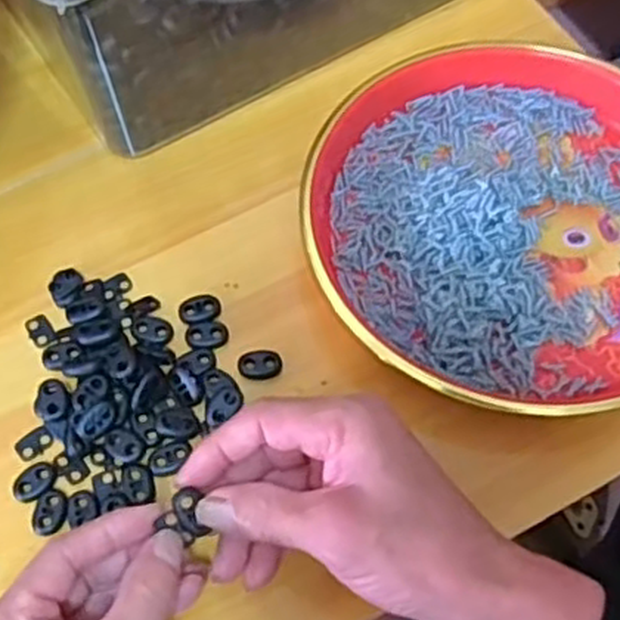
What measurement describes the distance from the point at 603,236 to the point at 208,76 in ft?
0.739

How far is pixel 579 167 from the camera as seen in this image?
480 millimetres

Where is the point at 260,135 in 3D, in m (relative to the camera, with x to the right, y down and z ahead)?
(-0.029, -0.100, 0.487)

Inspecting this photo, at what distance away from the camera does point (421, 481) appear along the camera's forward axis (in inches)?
12.92

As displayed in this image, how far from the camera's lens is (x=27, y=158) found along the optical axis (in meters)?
0.471

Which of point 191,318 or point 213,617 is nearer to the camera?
point 213,617

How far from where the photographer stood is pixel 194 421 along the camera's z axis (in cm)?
40.1

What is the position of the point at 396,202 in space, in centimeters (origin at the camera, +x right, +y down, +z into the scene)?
(4.5, -5.7, 46.1)

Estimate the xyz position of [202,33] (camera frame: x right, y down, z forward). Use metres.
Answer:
(-0.054, -0.137, 0.422)

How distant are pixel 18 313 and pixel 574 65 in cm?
33.3

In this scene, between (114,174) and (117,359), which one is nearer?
(117,359)

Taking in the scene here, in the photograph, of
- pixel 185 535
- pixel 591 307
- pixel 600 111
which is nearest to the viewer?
pixel 185 535

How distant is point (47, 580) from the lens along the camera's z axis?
1.035 ft

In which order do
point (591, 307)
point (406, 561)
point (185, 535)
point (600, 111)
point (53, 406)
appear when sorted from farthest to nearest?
point (600, 111) > point (591, 307) > point (53, 406) > point (185, 535) > point (406, 561)

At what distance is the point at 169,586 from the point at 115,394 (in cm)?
10.8

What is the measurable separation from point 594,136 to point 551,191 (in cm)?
4.8

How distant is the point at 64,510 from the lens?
0.381 m

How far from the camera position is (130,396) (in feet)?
1.310

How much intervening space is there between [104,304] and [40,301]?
0.033m

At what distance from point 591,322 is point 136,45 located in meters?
0.262

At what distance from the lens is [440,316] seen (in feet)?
1.399

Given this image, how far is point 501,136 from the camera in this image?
48.8 centimetres
